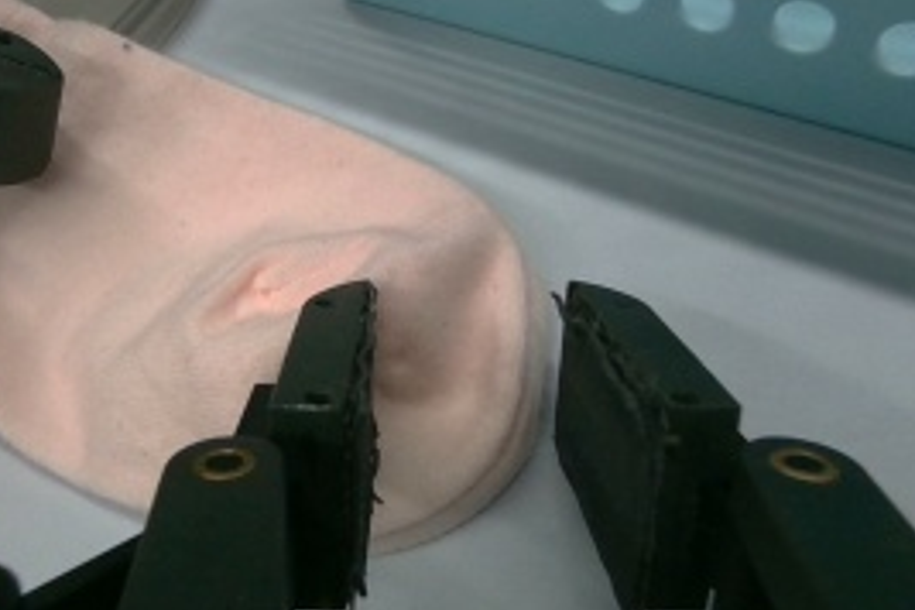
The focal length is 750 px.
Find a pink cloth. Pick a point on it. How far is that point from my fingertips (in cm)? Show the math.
Where the fingertips would meet: pixel (461, 338), depth ≈ 11.2 cm
Pink cloth: pixel (87, 296), depth ≈ 12.8 cm
Ahead = object depth - fingertip depth = 12.8 - 11.2 = 1.6 cm
Right of the fingertips ≈ -6.3 cm
Down from the fingertips ≈ -0.6 cm
Distance = sqrt(ahead^2 + right^2 + down^2) = sqrt(1.6^2 + (-6.3)^2 + (-0.6)^2) = 6.5 cm
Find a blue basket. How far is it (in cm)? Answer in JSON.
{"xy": [903, 11], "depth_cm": 10.3}
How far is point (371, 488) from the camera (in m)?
0.093
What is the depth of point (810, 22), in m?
0.112
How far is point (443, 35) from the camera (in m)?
0.163
